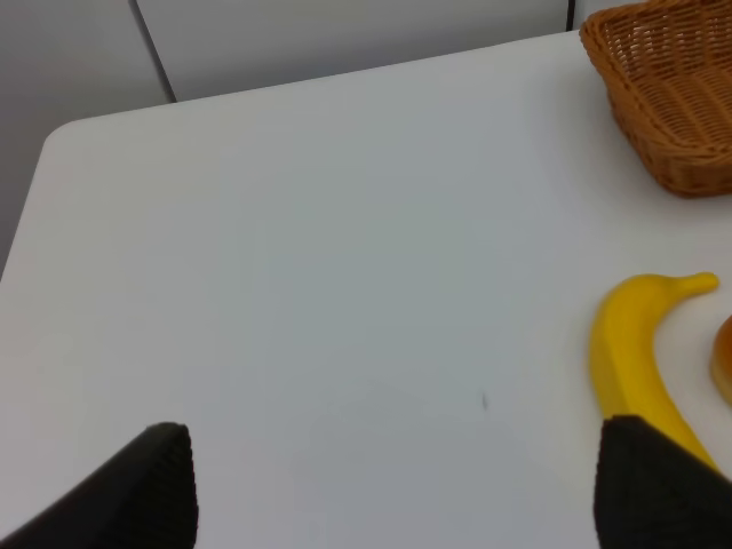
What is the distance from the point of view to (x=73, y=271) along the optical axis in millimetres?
533

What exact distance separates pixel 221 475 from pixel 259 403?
0.049m

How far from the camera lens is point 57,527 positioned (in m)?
0.082

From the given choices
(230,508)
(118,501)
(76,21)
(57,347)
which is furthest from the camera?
(76,21)

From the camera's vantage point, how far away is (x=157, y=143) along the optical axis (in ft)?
2.052

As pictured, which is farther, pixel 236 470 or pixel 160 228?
pixel 160 228

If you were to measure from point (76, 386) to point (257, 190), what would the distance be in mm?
205

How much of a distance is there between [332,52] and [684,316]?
413 mm

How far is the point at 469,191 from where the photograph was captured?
21.18 inches

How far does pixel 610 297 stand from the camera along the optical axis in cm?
43.1

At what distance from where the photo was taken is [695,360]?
1.387ft

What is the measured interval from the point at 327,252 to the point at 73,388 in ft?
0.639

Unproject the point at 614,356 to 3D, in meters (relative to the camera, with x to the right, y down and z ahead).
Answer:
(0.141, 0.048, 0.395)

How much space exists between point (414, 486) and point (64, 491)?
0.675ft

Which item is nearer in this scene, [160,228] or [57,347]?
[57,347]

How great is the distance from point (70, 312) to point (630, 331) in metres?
0.379

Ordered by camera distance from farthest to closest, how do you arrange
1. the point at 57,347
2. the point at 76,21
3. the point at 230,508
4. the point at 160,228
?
the point at 76,21 > the point at 160,228 > the point at 57,347 > the point at 230,508

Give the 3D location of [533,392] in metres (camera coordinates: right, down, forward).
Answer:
(0.101, 0.073, 0.419)

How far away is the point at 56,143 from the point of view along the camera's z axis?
2.108 feet

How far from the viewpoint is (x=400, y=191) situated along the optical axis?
1.795 ft

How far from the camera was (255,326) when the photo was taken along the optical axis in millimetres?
476

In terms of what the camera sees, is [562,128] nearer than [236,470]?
No

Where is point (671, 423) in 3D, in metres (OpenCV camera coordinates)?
(0.158, 0.078, 0.363)
